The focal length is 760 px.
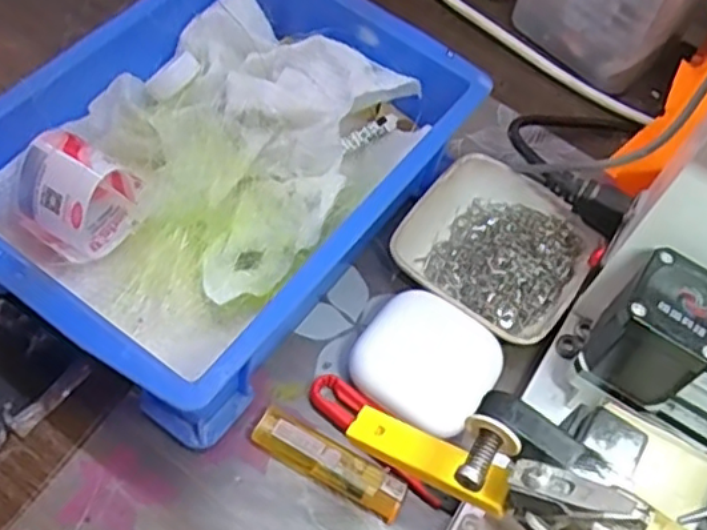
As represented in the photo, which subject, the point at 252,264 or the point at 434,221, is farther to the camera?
the point at 434,221

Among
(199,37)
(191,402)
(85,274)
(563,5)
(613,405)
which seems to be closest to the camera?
(191,402)

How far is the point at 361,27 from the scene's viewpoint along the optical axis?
0.43m

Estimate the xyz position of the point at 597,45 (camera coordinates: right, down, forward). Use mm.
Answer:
(161, -145, 501)

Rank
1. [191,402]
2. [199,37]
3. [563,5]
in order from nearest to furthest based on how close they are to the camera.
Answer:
[191,402]
[199,37]
[563,5]

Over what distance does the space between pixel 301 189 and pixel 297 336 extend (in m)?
0.08

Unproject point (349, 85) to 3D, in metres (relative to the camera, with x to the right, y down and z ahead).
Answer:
(-0.002, -0.098, 0.416)

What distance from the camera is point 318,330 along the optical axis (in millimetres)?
402

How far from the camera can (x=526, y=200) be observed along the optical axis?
0.44 m

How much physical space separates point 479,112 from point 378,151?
94 millimetres

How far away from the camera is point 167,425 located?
0.36m

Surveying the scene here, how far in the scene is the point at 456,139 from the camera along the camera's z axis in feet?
1.59

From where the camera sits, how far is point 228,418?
0.37 metres

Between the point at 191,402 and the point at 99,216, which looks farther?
the point at 99,216

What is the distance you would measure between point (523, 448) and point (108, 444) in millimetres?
206

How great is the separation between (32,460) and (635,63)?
0.42 m

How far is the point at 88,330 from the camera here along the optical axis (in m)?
0.31

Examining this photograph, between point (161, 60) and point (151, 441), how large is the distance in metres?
0.21

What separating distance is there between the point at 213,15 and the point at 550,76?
0.747 feet

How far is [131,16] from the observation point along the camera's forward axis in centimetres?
39.3

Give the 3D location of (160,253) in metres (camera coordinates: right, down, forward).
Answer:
(-0.098, -0.006, 0.386)

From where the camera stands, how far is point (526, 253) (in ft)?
1.37

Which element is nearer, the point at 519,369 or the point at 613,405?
the point at 613,405
